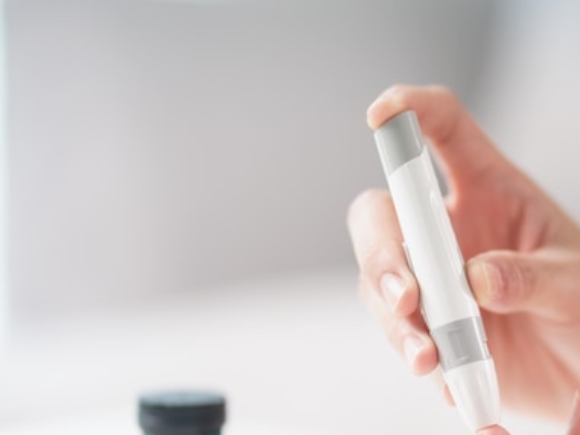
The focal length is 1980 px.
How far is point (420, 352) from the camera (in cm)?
61.3
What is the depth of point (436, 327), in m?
0.620
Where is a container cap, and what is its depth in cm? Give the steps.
Pixel: (181, 414)
Edge pixels: (139, 414), (224, 412)
Span in the image = √((224 − 139)² + (414 − 412)²) = 85 px
True span ≈ 2.9 cm
Distance = focal length × true span / span in the image = 1980 × 2.9 / 85 = 67.6 cm
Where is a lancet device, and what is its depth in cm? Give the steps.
Pixel: (439, 271)
Edge pixels: (393, 119), (484, 426)
Span in the image = √((484 − 393)² + (426 − 119)²) = 320 px
True span ≈ 10.0 cm
Distance = focal length × true span / span in the image = 1980 × 10.0 / 320 = 61.9 cm
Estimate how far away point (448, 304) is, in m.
0.618
